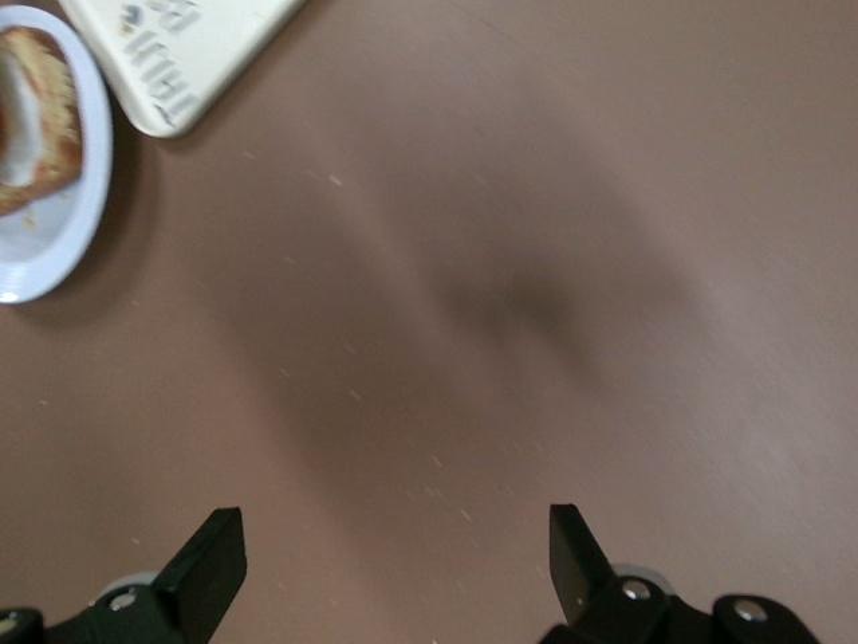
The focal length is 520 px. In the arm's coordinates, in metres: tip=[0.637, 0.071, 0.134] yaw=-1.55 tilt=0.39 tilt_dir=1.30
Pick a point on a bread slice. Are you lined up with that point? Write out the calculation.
Bread slice: pixel (40, 157)
Going straight down, the gripper lands at: (500, 427)
Error right in the picture ≈ -0.325 m
Error up in the picture ≈ 0.183 m
Picture right, in the arm's axes = (cos(yaw), sin(yaw)) = (cos(-1.55), sin(-1.55)) = (0.021, -1.000)
Picture up, in the arm's axes = (-sin(yaw), cos(yaw)) = (1.000, 0.021)
Move = error right × picture right + error up × picture up = -0.325 × (0.021, -1.000) + 0.183 × (1.000, 0.021) = (0.176, 0.329) m
Goal = tip + move = (0.637, 0.071) + (0.176, 0.329) = (0.813, 0.400) m
Distance to move = √(0.176² + 0.329²) = 0.373 m
Lined up (within 0.02 m)? 0.373 ≥ 0.02, so no
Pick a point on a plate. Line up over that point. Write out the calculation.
Plate: pixel (46, 235)
Going straight down, the gripper lands at: (500, 427)
Error right in the picture ≈ -0.353 m
Error up in the picture ≈ 0.132 m
Picture right, in the arm's axes = (cos(yaw), sin(yaw)) = (cos(-1.55), sin(-1.55)) = (0.021, -1.000)
Picture up, in the arm's axes = (-sin(yaw), cos(yaw)) = (1.000, 0.021)
Move = error right × picture right + error up × picture up = -0.353 × (0.021, -1.000) + 0.132 × (1.000, 0.021) = (0.125, 0.356) m
Goal = tip + move = (0.637, 0.071) + (0.125, 0.356) = (0.762, 0.427) m
Distance to move = √(0.125² + 0.356²) = 0.377 m
Already lined up (within 0.02 m)? 0.377 ≥ 0.02, so no
